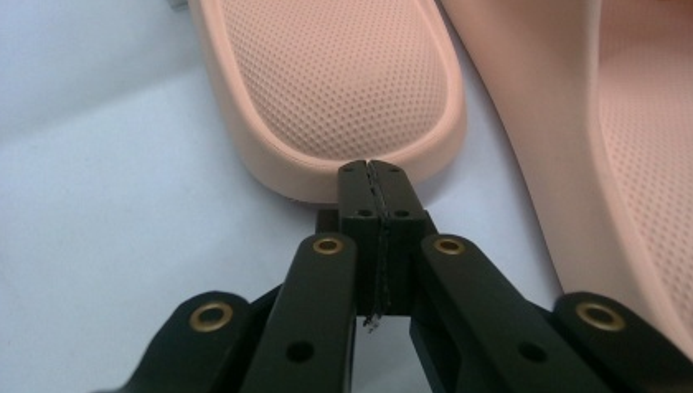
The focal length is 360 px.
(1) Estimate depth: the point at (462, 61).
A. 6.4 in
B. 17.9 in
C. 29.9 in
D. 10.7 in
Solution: A.
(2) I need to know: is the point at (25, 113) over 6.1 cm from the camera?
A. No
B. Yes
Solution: B.
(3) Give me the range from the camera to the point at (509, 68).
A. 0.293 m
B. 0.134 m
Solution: B.
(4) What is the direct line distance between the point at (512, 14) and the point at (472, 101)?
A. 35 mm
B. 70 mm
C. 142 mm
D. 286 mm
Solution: A.
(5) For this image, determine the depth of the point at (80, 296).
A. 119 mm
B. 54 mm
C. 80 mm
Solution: A.
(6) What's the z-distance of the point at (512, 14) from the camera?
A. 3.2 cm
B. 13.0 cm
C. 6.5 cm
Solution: B.
